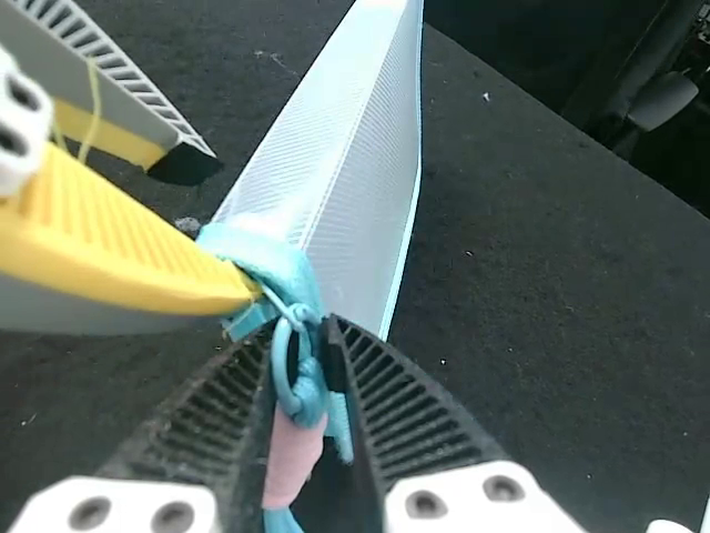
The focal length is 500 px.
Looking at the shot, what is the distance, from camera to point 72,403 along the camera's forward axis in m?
0.188

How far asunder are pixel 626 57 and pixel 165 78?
54.4 cm

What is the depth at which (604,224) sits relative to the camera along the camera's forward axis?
0.346 m

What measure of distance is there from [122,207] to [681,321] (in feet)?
1.055

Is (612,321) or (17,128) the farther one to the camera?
(612,321)

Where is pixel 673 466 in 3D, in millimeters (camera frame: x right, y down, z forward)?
(148, 96, 239)

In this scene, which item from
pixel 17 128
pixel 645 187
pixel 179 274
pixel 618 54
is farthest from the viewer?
pixel 618 54

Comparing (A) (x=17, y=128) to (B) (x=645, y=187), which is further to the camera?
(B) (x=645, y=187)

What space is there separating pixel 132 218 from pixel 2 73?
0.097ft

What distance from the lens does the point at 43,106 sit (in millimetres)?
73

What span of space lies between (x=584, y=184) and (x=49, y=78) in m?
0.343

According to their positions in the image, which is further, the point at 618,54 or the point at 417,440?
the point at 618,54

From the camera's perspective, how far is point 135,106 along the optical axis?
157 mm

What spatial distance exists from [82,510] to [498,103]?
0.414 meters

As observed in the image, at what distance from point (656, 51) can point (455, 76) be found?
32.7 cm

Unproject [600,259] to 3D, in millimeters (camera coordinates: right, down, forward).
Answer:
(151, -5, 322)

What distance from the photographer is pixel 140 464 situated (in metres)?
0.078

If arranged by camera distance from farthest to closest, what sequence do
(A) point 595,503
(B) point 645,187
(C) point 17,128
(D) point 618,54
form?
(D) point 618,54 > (B) point 645,187 > (A) point 595,503 > (C) point 17,128

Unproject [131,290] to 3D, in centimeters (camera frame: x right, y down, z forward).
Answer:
(-3.9, 0.4, 8.4)

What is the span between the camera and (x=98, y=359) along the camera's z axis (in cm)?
20.1

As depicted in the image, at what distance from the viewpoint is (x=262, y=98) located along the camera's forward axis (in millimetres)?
346

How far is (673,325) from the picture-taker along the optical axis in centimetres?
30.1

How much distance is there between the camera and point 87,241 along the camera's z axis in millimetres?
77
